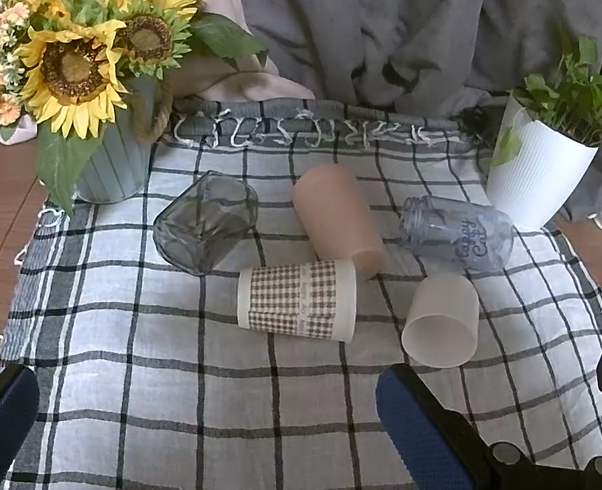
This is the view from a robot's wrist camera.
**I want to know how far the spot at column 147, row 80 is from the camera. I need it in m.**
0.35 metres from the camera.

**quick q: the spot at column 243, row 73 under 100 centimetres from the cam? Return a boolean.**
true

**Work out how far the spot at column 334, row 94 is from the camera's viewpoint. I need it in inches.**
23 inches or so.

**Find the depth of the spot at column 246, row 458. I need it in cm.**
The camera is 27 centimetres from the spot at column 246, row 458.

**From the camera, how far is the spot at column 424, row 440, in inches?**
Depth: 3 inches.

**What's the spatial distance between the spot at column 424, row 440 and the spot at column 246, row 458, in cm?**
Around 23 centimetres.

